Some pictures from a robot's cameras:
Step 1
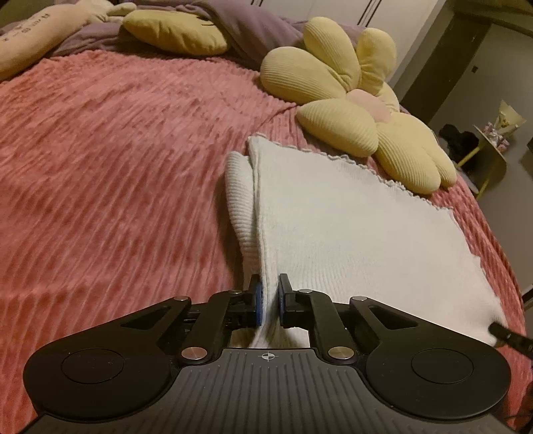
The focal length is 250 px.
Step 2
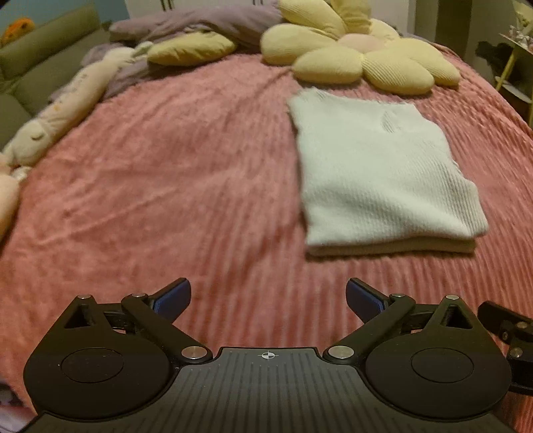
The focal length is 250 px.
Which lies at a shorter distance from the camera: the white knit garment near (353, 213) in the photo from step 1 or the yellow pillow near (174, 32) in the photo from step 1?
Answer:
the white knit garment
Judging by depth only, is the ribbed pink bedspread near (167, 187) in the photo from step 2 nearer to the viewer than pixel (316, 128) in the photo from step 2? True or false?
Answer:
false
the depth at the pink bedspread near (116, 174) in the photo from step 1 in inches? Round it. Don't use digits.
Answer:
nine inches
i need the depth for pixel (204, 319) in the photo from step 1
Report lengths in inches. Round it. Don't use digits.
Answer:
three inches
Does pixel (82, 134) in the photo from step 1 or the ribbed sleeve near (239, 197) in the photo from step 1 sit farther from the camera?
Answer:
pixel (82, 134) in the photo from step 1
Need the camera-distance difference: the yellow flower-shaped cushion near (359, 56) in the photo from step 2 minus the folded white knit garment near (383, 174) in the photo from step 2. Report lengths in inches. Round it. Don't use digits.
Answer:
nine inches
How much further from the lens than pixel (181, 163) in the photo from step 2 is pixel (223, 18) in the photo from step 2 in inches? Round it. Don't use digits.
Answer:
nine inches
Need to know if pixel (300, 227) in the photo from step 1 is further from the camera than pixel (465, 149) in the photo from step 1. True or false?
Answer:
false
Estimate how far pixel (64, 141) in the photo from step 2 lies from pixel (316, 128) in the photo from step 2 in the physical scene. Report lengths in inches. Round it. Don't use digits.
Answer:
twenty-seven inches
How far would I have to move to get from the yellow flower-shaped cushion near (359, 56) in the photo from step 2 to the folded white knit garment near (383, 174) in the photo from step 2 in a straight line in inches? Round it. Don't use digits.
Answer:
sixteen inches
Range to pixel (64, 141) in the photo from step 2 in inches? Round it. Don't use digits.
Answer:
twenty inches
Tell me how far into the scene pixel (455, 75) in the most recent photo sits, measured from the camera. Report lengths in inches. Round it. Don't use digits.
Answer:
sixteen inches
